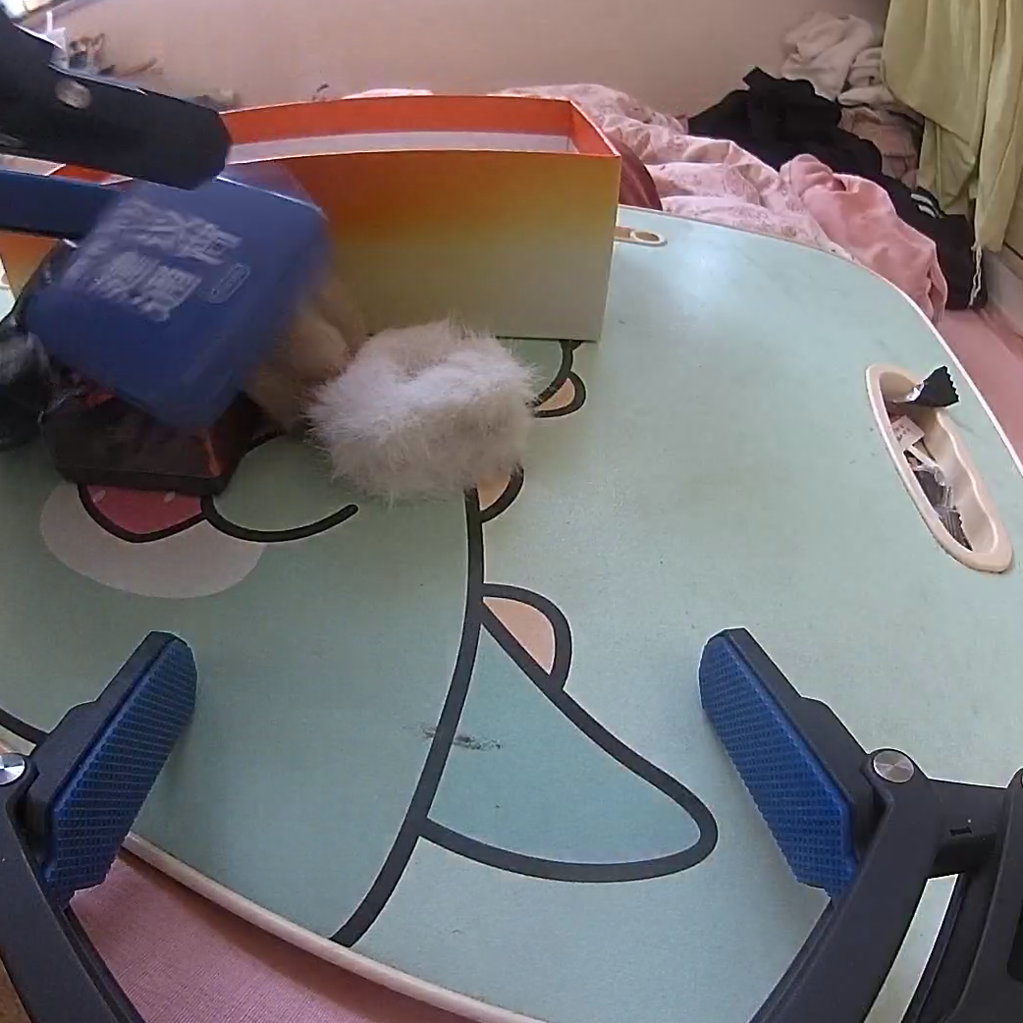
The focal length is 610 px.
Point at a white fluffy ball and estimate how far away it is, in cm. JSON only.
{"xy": [427, 411], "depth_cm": 13.7}
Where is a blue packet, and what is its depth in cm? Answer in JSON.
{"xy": [177, 296], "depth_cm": 12.3}
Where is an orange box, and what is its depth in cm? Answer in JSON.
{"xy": [465, 207], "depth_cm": 17.2}
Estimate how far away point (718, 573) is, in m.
0.131
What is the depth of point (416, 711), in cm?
11.0
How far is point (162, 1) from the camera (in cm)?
109.0
